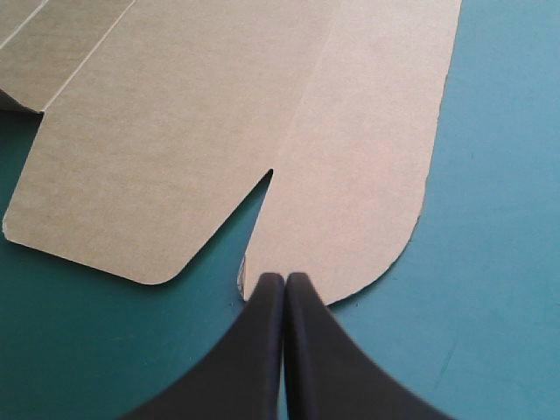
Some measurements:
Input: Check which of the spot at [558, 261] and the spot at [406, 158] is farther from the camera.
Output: spot at [406, 158]
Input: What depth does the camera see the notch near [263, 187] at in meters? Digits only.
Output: 0.288
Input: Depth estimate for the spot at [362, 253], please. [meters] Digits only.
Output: 0.262
